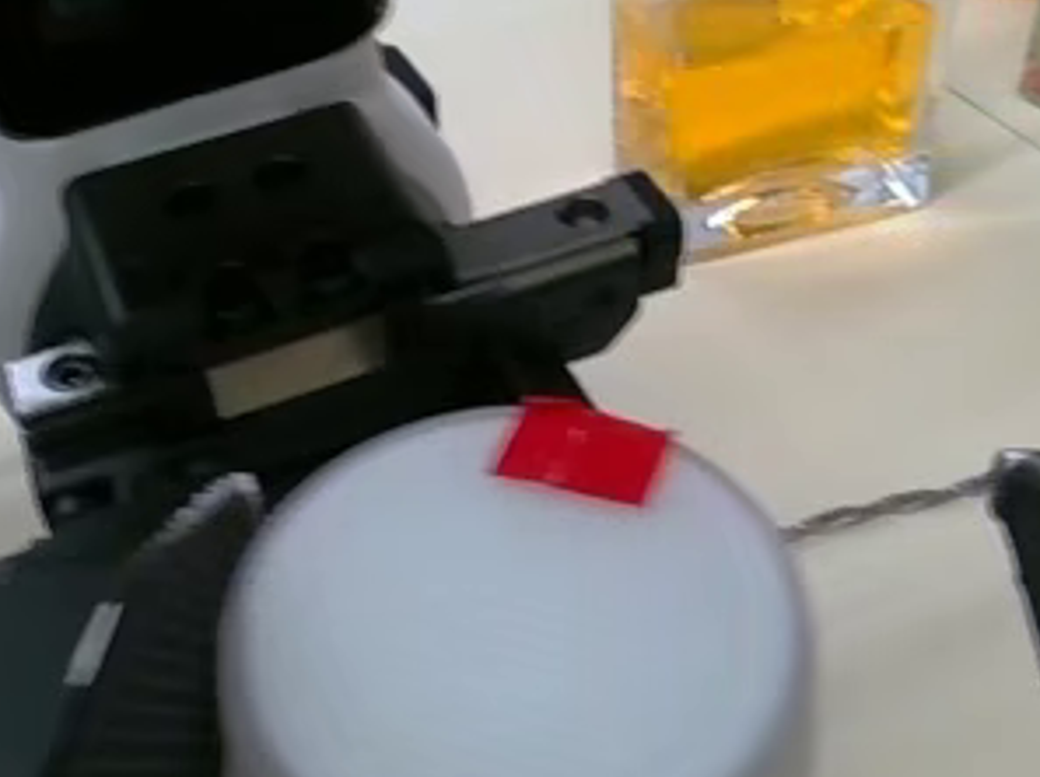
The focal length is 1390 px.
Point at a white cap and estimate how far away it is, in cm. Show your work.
Position in the image: (516, 705)
Opposite edges: (229, 733), (810, 733)
Apparent size = 810 - 229 = 581 px
Real size ≈ 3.7 cm
Distance = focal length * real size / apparent size = 1390 * 3.7 / 581 = 8.9 cm
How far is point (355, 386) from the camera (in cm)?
14.5
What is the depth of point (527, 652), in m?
0.089
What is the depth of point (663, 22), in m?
0.388
